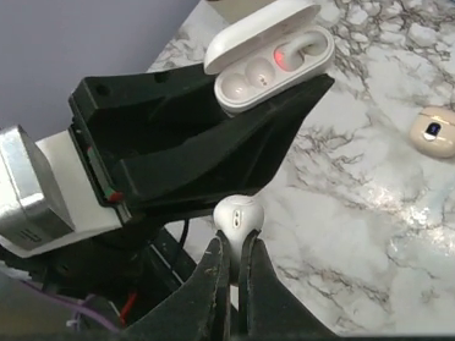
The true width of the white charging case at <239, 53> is 4 centimeters.
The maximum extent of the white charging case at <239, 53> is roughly 6 centimeters.
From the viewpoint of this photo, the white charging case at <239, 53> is 24 centimeters away.
